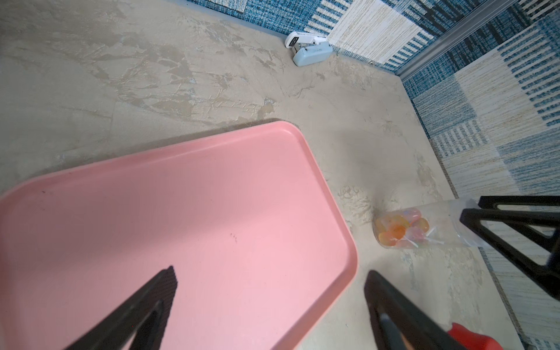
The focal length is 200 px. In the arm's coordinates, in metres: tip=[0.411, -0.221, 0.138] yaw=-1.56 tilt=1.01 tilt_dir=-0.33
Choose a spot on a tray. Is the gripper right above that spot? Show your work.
Tray: pixel (220, 206)
Going straight down, the gripper lands at: (215, 277)
Error right in the image ≈ -0.002 m
Error up in the image ≈ 0.064 m
Image right, in the arm's axes = (cos(yaw), sin(yaw)) = (cos(-1.56), sin(-1.56)) = (0.011, -1.000)
Image up, in the arm's axes = (-sin(yaw), cos(yaw)) = (1.000, 0.011)
Move = error right · image right + error up · image up = -0.002 · (0.011, -1.000) + 0.064 · (1.000, 0.011) = (0.064, 0.003) m
Goal = tip + move = (0.411, -0.221) + (0.064, 0.003) = (0.475, -0.218) m
Distance to move = √(0.064² + 0.003²) = 0.064 m
Lined up (within 0.02 m)? 0.064 ≥ 0.02, so no
